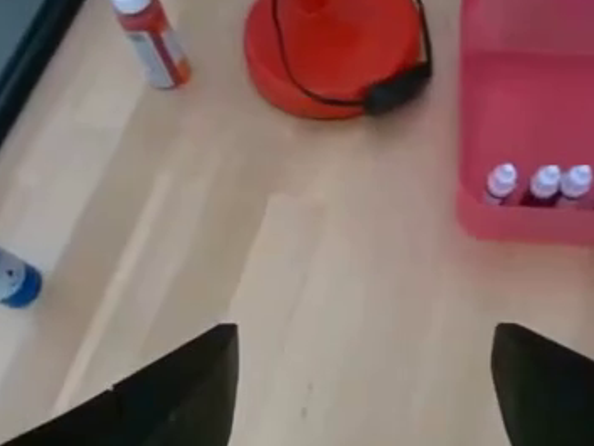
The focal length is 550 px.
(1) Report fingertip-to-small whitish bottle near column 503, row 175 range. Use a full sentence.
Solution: The straight-line distance between the gripper tips and the small whitish bottle near column 503, row 175 is 0.289 m.
